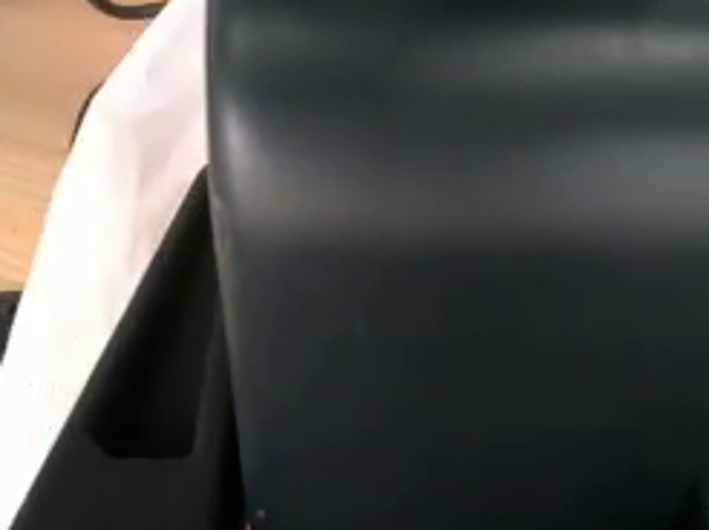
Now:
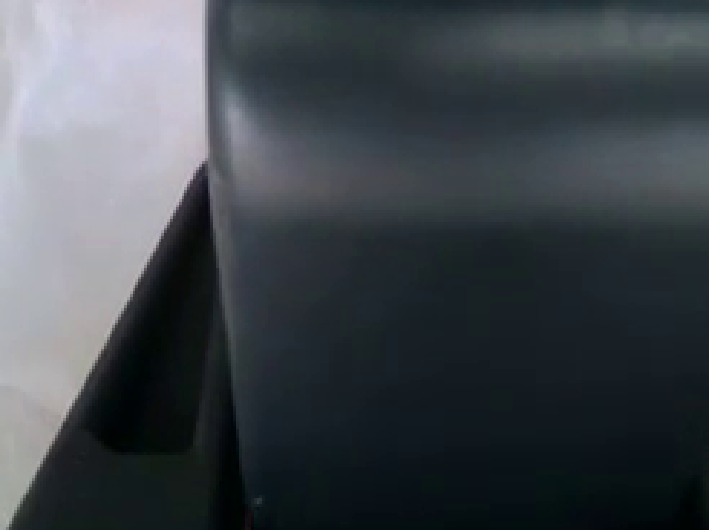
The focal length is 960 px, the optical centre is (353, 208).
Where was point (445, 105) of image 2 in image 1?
on the gripper
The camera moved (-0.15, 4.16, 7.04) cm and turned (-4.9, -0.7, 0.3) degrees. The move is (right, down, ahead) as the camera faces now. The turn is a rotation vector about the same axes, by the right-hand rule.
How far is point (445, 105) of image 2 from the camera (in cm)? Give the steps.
Same point in image 1: it moves with the camera, so can't triangulate
Depth ≈ 5.3 cm
